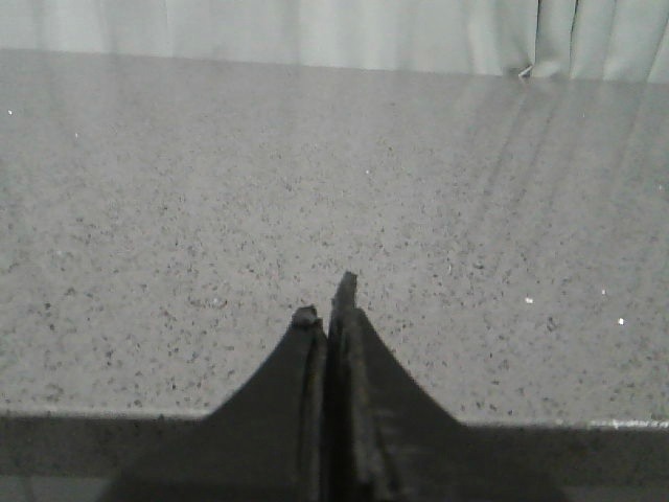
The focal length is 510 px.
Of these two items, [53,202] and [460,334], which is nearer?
[460,334]

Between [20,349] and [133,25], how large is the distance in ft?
2.06

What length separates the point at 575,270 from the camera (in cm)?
29.9

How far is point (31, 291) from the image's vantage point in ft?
0.84

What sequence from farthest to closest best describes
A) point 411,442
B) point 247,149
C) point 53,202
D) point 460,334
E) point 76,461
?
point 247,149 → point 53,202 → point 460,334 → point 76,461 → point 411,442

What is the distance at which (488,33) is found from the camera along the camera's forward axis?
29.20 inches

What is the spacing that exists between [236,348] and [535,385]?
129 millimetres

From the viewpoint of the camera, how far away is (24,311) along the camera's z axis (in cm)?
24.2

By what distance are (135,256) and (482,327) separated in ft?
0.62

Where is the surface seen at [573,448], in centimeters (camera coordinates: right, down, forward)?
(9.4, 8.7, 20.4)

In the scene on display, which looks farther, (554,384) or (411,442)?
(554,384)

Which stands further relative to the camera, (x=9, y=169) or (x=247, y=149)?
(x=247, y=149)

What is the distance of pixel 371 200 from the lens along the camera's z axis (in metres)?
0.37

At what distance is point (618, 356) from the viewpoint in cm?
23.6

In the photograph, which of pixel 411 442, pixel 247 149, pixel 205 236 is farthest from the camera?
pixel 247 149

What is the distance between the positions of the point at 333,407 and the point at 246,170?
0.32 m

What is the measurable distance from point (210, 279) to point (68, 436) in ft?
0.32

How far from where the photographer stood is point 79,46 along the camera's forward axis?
74.2 cm

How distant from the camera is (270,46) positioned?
741 millimetres

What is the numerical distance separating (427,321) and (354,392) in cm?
17.3

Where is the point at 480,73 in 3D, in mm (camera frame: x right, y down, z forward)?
(216, -229, 768)

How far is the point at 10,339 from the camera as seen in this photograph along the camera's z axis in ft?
0.74

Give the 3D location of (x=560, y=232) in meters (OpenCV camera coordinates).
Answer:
(0.148, 0.003, 0.338)
